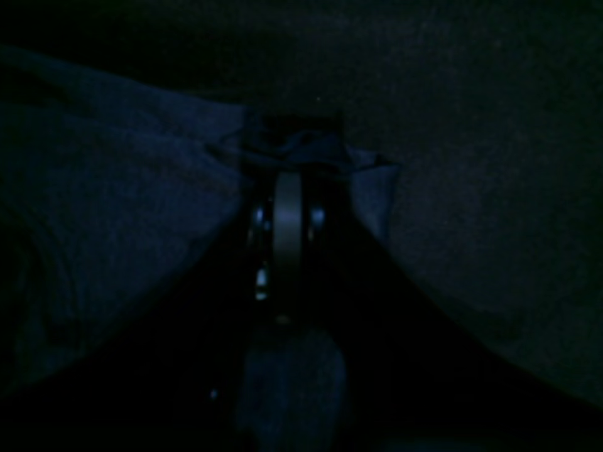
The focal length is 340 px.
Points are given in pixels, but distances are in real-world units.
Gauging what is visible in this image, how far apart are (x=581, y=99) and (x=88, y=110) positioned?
0.167 metres

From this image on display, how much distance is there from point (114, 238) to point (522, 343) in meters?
0.169

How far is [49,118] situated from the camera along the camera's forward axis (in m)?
0.123

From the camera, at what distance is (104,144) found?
0.402 ft

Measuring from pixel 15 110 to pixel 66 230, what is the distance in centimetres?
4.8

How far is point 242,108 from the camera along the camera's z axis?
0.399 feet

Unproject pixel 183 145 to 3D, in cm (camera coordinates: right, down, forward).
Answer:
(-4.2, -2.9, 12.2)

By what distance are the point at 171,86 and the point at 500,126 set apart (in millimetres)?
114

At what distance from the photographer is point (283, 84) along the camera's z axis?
119 mm

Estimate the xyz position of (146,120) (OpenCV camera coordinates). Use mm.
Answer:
(-56, -38, 123)

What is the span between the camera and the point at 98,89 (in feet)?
0.398

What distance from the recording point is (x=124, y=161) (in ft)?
0.403

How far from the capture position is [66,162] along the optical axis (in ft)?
0.406

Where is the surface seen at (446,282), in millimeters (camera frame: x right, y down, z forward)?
(58, 23, 139)

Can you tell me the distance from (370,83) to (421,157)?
0.031 m

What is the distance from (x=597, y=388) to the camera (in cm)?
14.9

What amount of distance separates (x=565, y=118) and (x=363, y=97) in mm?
65

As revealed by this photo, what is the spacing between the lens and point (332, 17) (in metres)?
0.110
